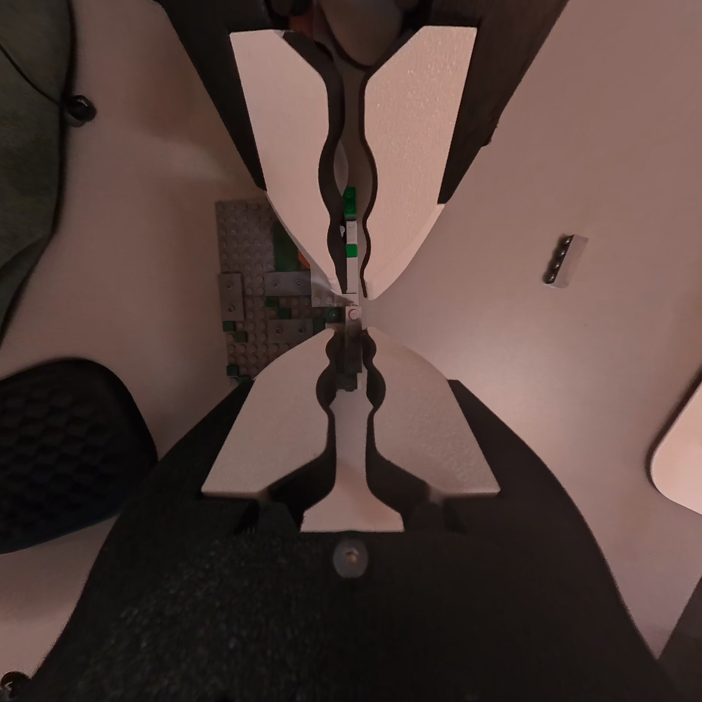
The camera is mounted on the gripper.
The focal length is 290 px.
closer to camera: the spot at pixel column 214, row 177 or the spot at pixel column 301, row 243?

The spot at pixel column 301, row 243 is nearer.

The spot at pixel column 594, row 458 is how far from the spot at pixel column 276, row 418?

It comes to 24.4 cm.

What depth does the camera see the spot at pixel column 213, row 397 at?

Roughly 22.5 cm from the viewpoint.

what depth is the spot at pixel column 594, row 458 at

About 21.3 cm.

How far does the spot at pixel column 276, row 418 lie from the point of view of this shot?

Approximately 8.1 cm.

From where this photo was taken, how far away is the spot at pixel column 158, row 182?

I'd say 20.5 cm.

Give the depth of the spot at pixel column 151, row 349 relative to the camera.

I'd estimate 22.2 cm.

